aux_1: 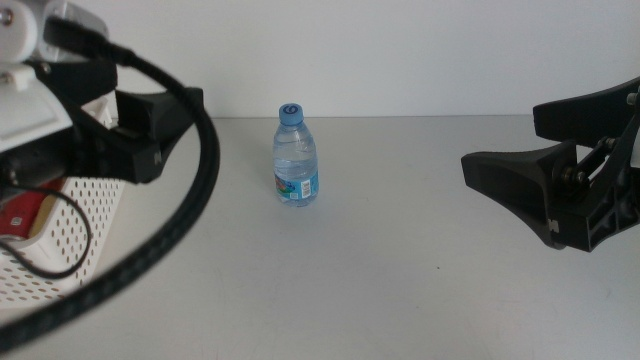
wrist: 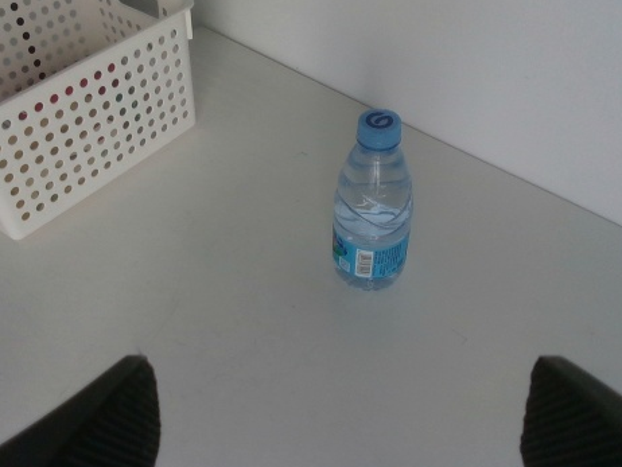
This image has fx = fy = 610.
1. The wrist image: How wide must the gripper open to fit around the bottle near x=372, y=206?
About 6.0 cm
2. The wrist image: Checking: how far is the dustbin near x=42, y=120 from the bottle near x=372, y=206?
About 29.5 cm
